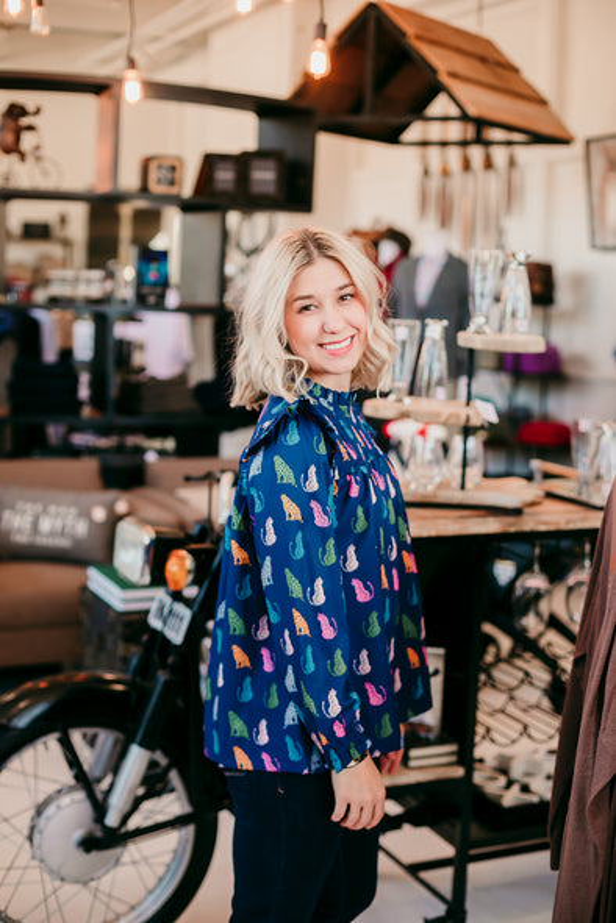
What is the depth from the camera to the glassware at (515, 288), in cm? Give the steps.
Opposite edges: (517, 252), (515, 334)
True span across the line of sight ≈ 19.6 cm
Span in the image = √((517 - 515)² + (334 - 252)²) = 82 px
Focal length ≈ 1050 px
Depth = focal length × true span / span in the image = 1050 × 19.6 / 82 = 251.0 cm
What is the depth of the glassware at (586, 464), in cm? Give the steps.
Opposite edges: (586, 419), (586, 498)
True span across the line of sight ≈ 20.4 cm
Span in the image = 498 - 419 = 79 px
Depth = focal length × true span / span in the image = 1050 × 20.4 / 79 = 271.1 cm
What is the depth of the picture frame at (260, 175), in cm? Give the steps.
Opposite edges: (262, 150), (262, 207)
True span across the line of sight ≈ 27.9 cm
Span in the image = 207 - 150 = 57 px
Depth = focal length × true span / span in the image = 1050 × 27.9 / 57 = 513.9 cm
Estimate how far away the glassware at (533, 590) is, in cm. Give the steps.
Opposite edges: (537, 542), (530, 637)
True span across the line of sight ≈ 24.8 cm
Span in the image = √((537 - 530)² + (637 - 542)²) = 95 px
Depth = focal length × true span / span in the image = 1050 × 24.8 / 95 = 274.1 cm
